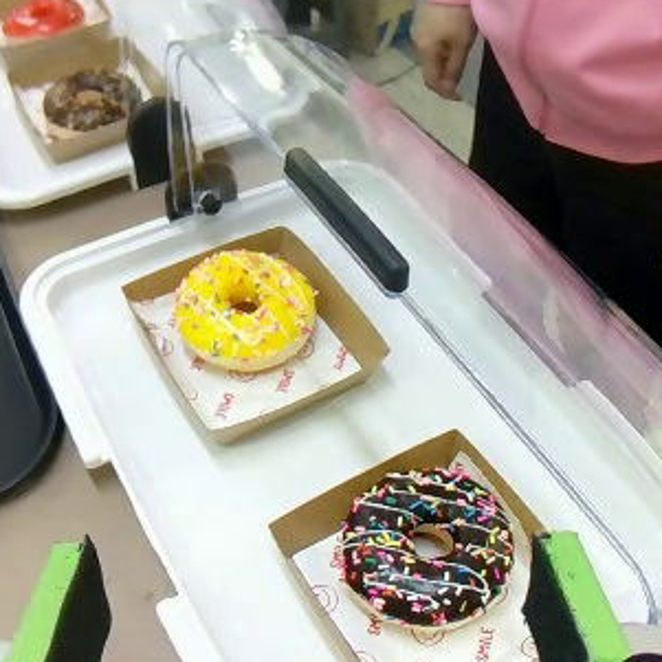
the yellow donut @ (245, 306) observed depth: 53.3 cm
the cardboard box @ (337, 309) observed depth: 54.0 cm
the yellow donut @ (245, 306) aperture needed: 9.2 cm
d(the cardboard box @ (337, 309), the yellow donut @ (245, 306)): 6.3 cm
